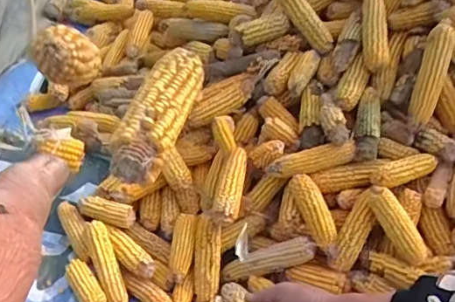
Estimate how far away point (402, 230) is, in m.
0.953
